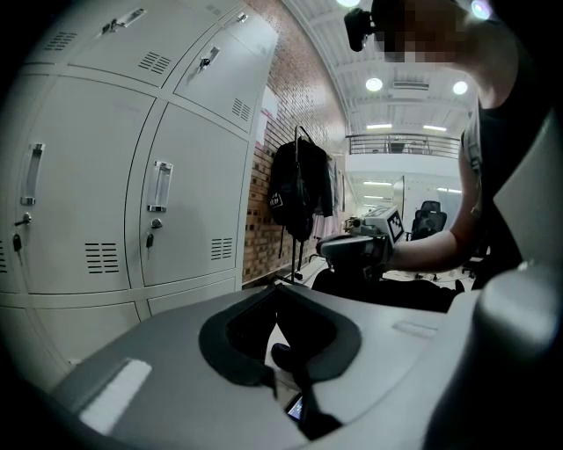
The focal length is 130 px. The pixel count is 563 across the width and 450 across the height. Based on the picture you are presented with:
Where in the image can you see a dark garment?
(299, 198)

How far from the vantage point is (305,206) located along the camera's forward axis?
0.88 m
